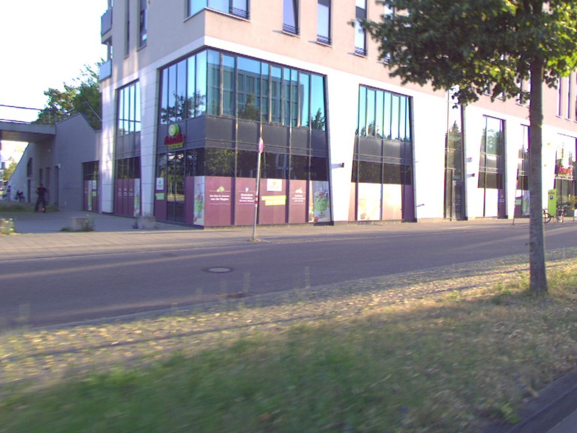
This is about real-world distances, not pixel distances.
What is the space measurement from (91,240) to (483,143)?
2534cm

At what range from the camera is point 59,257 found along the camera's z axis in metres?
10.5

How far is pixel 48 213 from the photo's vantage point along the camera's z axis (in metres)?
26.8

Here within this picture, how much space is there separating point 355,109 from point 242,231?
930 cm

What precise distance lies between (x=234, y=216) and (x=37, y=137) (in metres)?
29.2

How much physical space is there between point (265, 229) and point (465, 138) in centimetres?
1725

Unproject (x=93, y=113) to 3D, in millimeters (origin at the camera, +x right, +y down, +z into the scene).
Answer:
(-12567, -6410, 29811)

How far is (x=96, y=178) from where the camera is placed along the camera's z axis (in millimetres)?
28600

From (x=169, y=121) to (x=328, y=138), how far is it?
7269 millimetres

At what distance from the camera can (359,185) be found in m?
23.2

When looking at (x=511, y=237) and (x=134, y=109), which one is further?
(x=134, y=109)

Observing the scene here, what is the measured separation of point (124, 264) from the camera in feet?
33.0

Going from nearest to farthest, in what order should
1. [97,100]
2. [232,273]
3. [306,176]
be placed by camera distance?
[232,273]
[306,176]
[97,100]

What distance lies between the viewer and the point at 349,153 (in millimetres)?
22382

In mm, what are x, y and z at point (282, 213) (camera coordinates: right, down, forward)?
(-249, -134, 20205)

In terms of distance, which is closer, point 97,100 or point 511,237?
point 511,237

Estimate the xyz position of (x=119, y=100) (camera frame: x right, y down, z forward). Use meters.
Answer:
(-9.36, -6.21, 25.65)

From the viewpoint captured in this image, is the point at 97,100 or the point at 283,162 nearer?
the point at 283,162

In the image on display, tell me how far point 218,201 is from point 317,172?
5396 millimetres

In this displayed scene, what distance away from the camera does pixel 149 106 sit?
2156cm

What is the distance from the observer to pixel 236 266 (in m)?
10.3

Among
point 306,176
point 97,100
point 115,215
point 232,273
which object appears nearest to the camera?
point 232,273

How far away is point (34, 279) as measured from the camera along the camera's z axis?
826 cm
